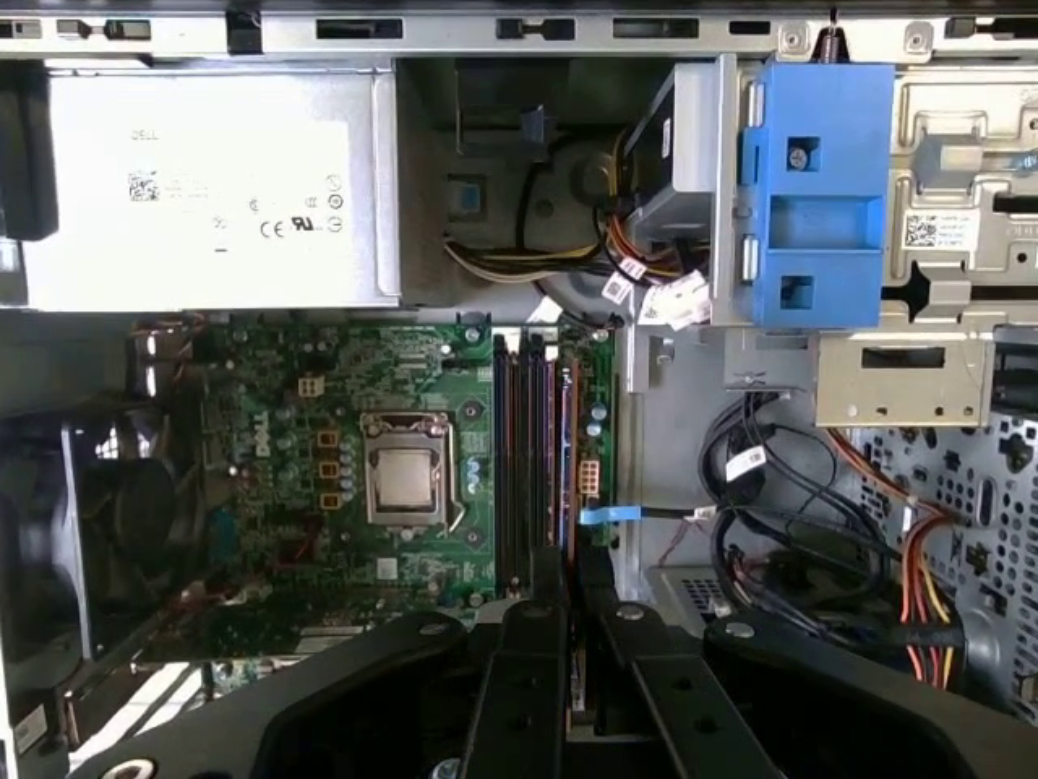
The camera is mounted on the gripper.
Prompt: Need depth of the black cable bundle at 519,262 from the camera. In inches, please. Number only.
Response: 14.0

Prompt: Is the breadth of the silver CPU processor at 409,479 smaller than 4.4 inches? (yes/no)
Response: yes

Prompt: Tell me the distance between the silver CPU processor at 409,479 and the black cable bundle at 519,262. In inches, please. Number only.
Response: 5.4

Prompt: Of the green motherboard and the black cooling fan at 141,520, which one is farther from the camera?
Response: green motherboard

